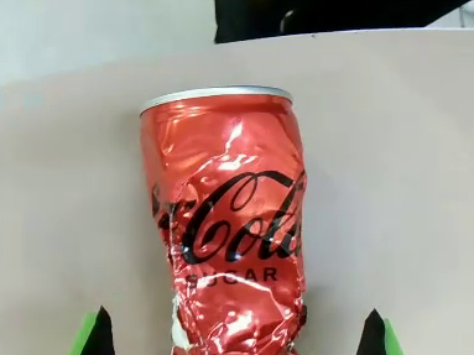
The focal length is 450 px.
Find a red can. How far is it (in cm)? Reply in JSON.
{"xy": [222, 150], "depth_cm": 12.6}
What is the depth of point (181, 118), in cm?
12.7
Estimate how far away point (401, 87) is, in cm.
17.8
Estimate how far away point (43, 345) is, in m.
0.174
